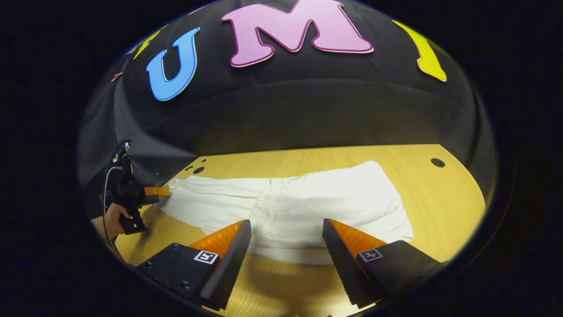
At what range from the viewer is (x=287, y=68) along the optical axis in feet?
0.926

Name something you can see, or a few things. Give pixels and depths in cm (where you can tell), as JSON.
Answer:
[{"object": "trousers", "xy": [290, 207], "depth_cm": 26.9}, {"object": "table", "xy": [444, 194]}]

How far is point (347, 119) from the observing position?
1.171ft

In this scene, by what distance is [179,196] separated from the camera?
387 millimetres

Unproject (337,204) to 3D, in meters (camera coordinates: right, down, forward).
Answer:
(0.102, 0.089, 0.237)

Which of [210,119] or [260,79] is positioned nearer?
[260,79]

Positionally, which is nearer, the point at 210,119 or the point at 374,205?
the point at 374,205

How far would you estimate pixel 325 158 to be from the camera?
410mm

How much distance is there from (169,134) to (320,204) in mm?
737

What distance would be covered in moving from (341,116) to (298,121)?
0.127 meters

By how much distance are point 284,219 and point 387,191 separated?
0.213 meters

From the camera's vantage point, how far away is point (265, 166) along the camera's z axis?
44.3 centimetres

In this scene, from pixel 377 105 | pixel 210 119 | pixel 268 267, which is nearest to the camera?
pixel 268 267

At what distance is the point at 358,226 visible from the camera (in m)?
0.182

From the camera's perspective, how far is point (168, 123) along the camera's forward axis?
47.4cm

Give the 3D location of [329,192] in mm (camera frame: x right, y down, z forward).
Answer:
(96, 71, 271)

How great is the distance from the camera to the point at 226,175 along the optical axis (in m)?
0.451

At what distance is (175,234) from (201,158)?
1.544 ft
